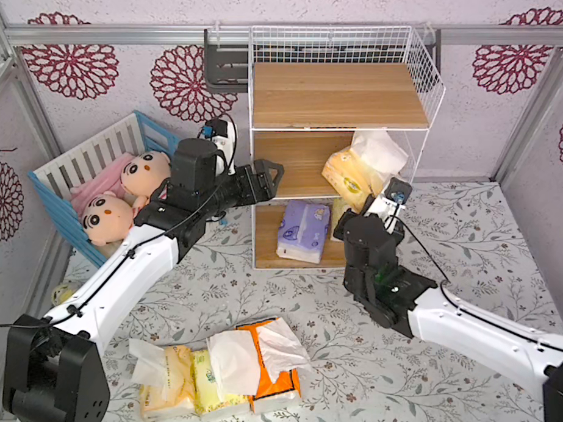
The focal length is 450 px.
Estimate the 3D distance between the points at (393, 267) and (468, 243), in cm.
57.2
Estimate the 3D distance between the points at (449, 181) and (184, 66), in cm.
76.3
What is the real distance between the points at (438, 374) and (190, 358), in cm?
49.0
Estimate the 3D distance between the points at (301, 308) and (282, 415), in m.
0.23
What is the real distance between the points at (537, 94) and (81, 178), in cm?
109.2
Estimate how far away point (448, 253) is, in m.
1.09
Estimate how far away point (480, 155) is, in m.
1.24
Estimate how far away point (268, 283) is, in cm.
103.6
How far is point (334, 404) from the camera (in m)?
0.87
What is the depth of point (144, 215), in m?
0.61
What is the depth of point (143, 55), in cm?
100.6
